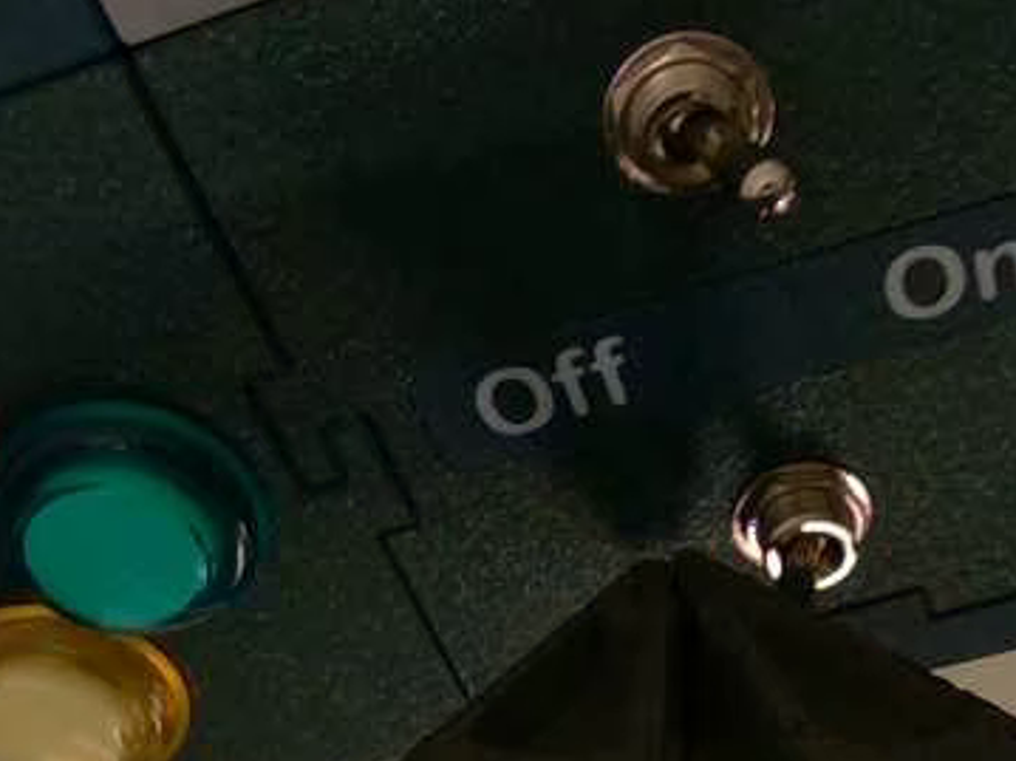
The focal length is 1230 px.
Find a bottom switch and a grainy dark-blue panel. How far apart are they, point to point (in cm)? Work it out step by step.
Bottom switch: at (802, 524), depth ~ 14.4 cm
Grainy dark-blue panel: at (530, 100), depth ~ 12.1 cm
Offset in the image plane ~ 5.4 cm
Depth offset = 14.4 - 12.1 = 2.3 cm
Distance = sqrt(offset in the image plane**2 + depth offset**2) = sqrt(5.4**2 + 2.3**2) = 5.9 cm
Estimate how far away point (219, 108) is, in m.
0.121
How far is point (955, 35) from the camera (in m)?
0.120
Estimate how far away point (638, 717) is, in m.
0.093
